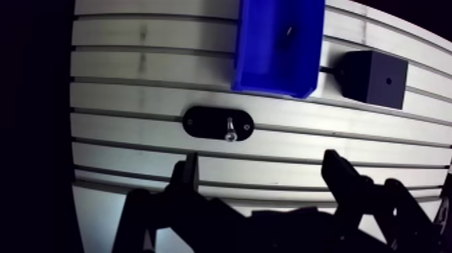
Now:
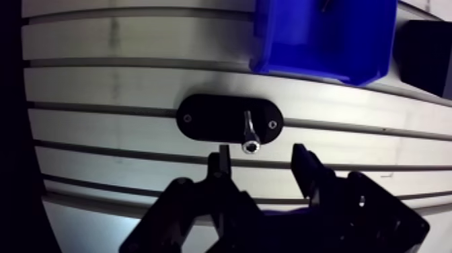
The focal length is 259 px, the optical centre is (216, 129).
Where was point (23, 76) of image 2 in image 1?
[69, 88]
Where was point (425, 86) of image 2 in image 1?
[357, 97]
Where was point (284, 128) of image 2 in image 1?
[255, 130]
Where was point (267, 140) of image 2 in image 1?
[242, 138]
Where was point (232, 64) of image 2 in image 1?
[220, 87]
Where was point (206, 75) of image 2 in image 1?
[203, 94]
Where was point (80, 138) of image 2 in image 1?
[110, 136]
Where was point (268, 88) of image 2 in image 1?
[244, 103]
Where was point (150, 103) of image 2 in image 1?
[164, 112]
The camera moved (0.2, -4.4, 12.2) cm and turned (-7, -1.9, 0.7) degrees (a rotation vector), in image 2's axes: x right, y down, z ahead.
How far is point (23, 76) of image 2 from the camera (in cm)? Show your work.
Match in image 1: (69, 88)
Lens distortion: too large to triangulate
Depth ≈ 23.8 cm
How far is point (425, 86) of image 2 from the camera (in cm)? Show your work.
Match in image 1: (357, 97)
Lens distortion: too large to triangulate
Depth ≈ 19.5 cm
